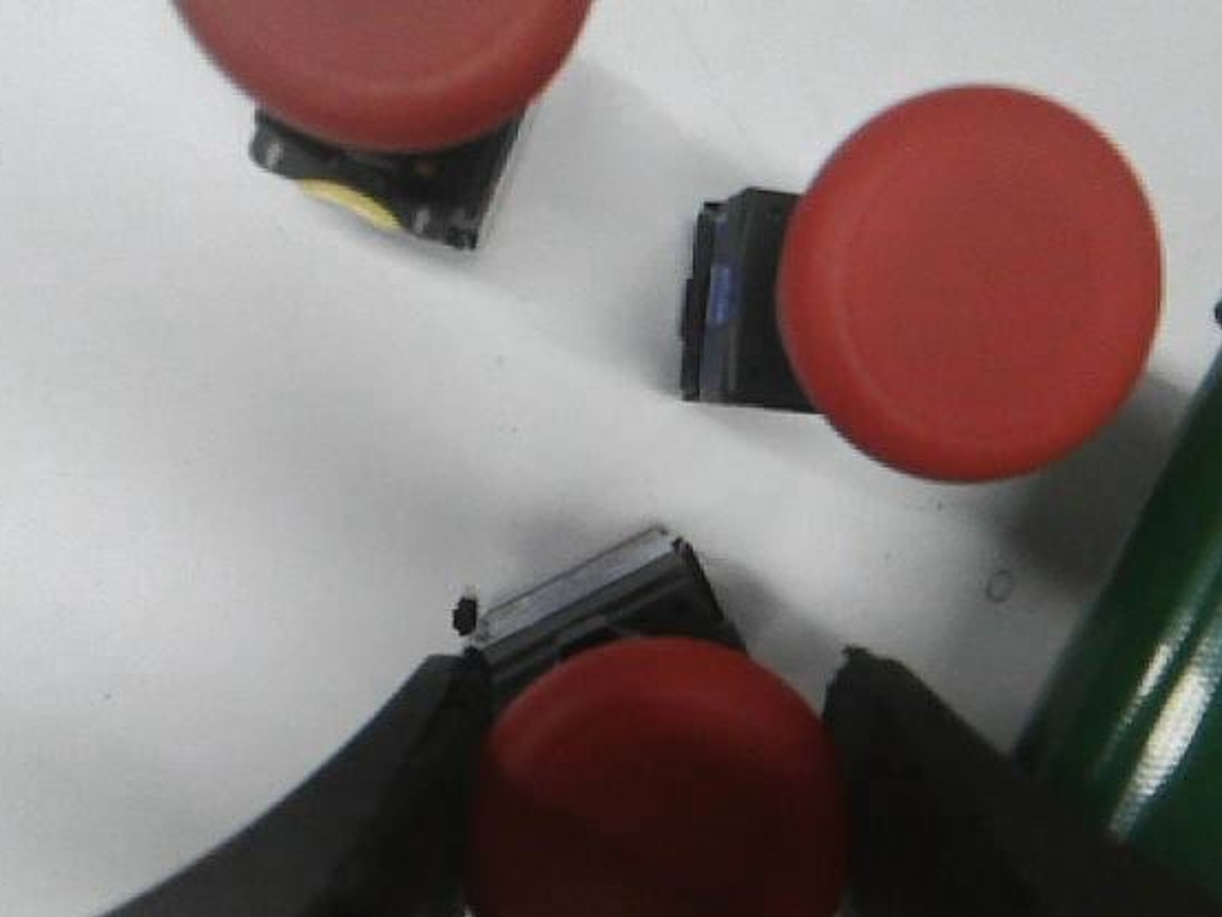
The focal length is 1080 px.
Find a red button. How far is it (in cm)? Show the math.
Pixel: (970, 293)
Edges: (835, 423), (1112, 146)
Size in the image = √((1112 - 835)² + (423 - 146)²) = 392 px
True size ≈ 3.8 cm
Depth = focal length × true size / size in the image = 1080 × 3.8 / 392 = 10.5 cm
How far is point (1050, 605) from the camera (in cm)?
18.9
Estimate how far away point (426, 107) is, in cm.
9.6
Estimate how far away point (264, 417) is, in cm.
16.8
